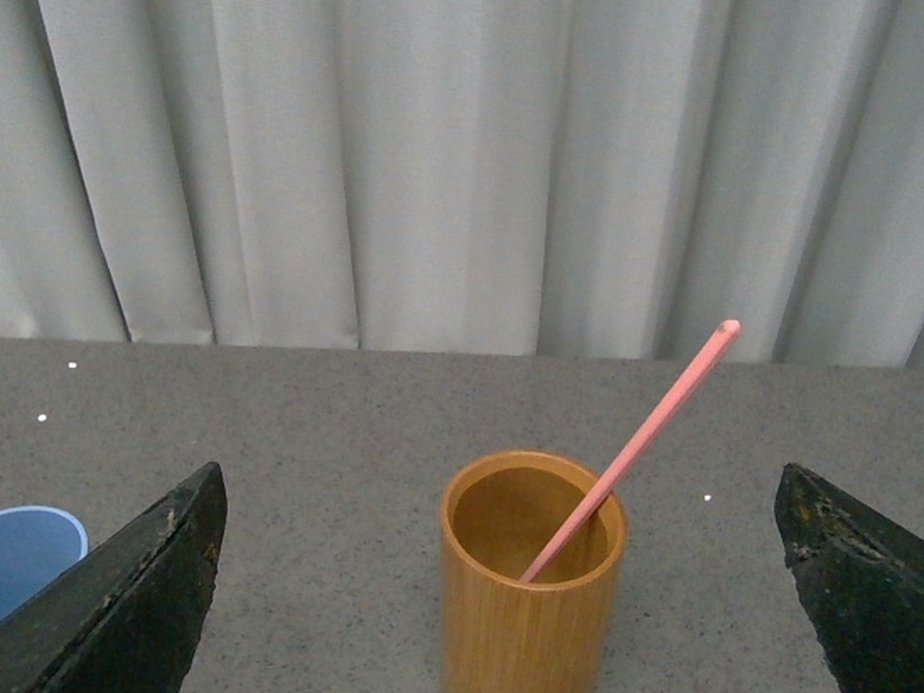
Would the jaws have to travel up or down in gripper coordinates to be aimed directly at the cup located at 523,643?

down

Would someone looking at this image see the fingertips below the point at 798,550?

no

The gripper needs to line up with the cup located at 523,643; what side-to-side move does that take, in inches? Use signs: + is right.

1.2

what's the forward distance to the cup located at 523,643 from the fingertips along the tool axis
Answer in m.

0.103

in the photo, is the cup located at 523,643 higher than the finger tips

no

